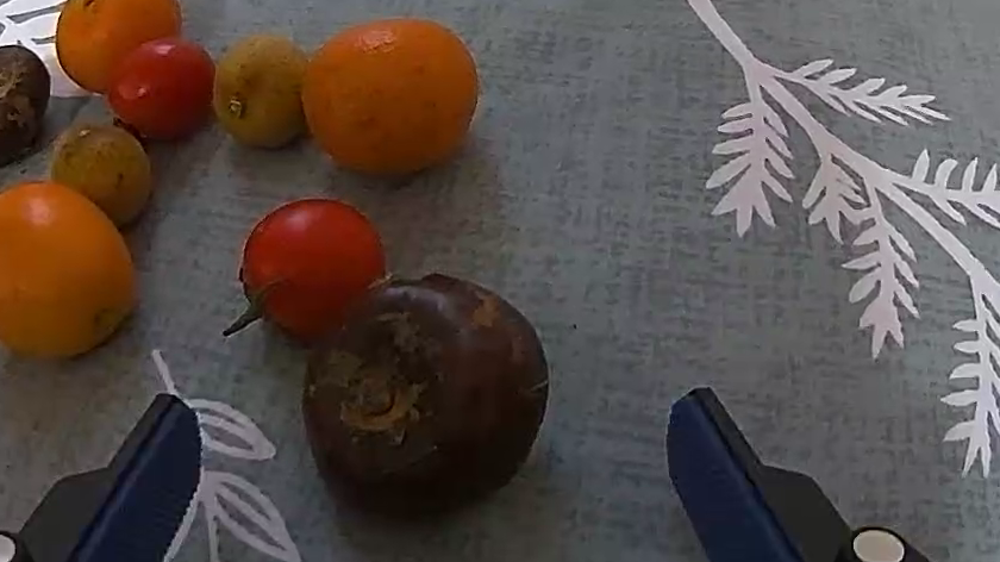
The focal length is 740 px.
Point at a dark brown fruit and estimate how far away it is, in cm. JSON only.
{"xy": [424, 400], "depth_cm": 11.1}
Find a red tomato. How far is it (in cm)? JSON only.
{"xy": [158, 94], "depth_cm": 17.9}
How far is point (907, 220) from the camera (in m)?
0.149
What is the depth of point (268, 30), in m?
0.217
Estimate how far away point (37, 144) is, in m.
0.197
